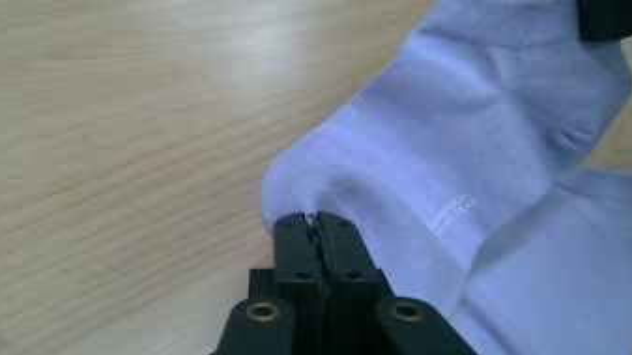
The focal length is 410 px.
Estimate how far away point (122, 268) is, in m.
0.180
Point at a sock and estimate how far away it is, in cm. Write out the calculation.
Pixel: (483, 114)
Edges: (378, 76), (528, 205)
Span in the image = √((528 - 378)² + (205 - 76)²) = 198 px
Actual span ≈ 6.7 cm
Depth = focal length × actual span / span in the image = 410 × 6.7 / 198 = 13.9 cm
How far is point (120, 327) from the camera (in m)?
0.166
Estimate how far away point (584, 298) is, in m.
0.193
